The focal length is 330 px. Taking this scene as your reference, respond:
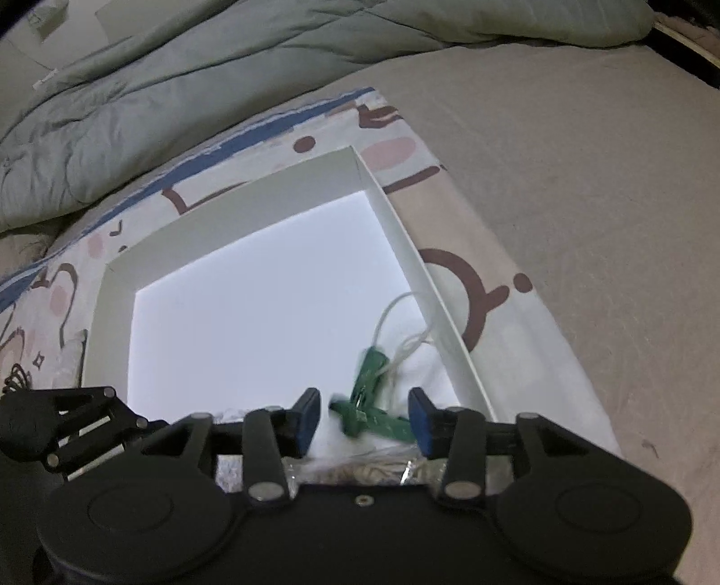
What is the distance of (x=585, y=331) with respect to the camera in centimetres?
20.0

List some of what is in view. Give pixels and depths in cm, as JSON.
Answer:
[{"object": "green clip", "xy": [367, 405], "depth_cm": 17.9}]

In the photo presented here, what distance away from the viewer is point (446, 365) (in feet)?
0.642

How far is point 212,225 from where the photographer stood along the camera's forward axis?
274mm

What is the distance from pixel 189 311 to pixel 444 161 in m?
0.279

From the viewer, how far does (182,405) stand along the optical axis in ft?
0.727

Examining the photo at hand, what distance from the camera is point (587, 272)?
22.0 cm

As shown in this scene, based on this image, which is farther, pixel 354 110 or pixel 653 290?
pixel 354 110

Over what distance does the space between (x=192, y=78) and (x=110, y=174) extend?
0.717ft

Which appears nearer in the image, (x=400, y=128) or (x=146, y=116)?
(x=400, y=128)

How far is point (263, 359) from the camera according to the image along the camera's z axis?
227mm

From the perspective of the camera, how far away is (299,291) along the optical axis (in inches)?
9.78

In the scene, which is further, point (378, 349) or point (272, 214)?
point (272, 214)

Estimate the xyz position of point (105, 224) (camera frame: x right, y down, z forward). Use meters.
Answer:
(-0.345, -0.116, 0.330)

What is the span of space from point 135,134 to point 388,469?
0.602 meters

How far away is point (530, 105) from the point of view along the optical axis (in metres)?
0.335

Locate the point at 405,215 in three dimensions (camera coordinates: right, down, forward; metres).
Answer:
(0.028, -0.074, 0.247)

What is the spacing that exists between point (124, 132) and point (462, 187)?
551mm
